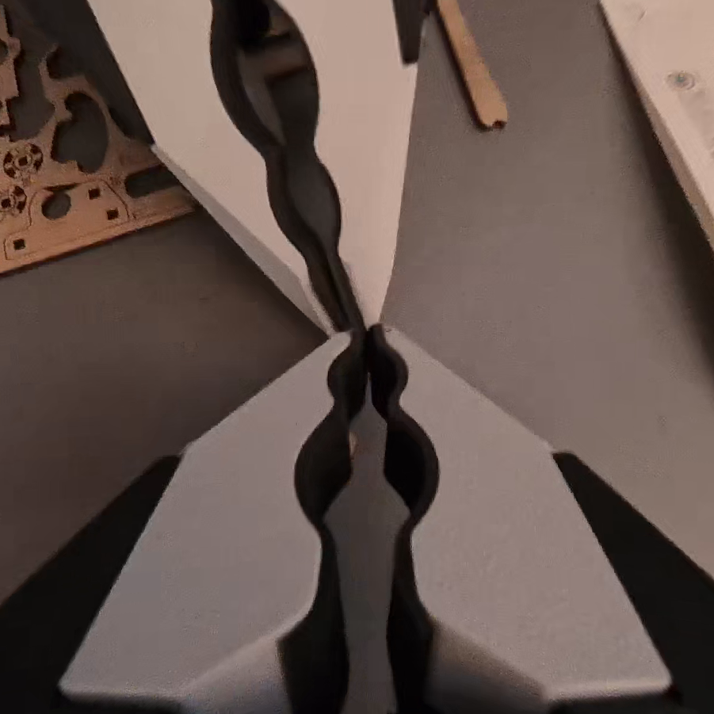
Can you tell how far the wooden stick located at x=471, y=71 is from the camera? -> 7.8 in.
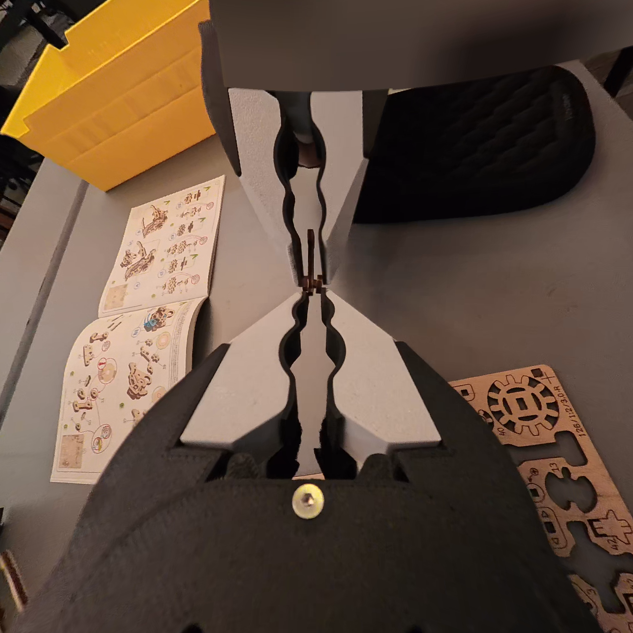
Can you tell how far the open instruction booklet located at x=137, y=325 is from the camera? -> 9.5 in.
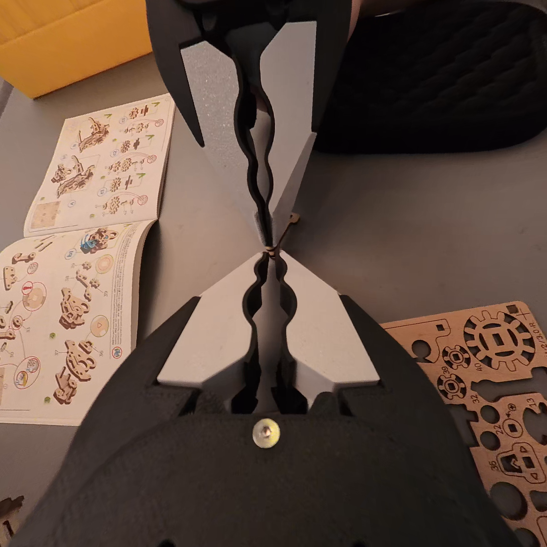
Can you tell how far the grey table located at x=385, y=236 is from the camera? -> 6.0 in.
